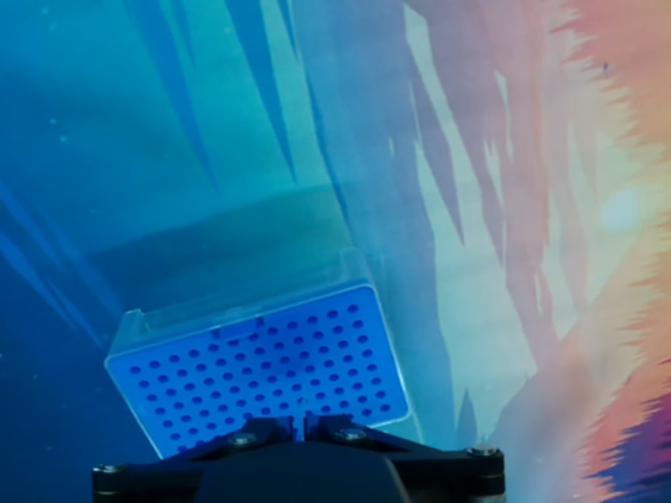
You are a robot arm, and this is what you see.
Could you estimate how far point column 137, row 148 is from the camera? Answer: Approximately 25.9 centimeters.
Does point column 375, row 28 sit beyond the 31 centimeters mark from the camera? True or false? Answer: false
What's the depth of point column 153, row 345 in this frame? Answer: It's roughly 27.2 centimeters from the lens.
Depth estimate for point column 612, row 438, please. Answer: It's roughly 37.7 centimeters from the lens.
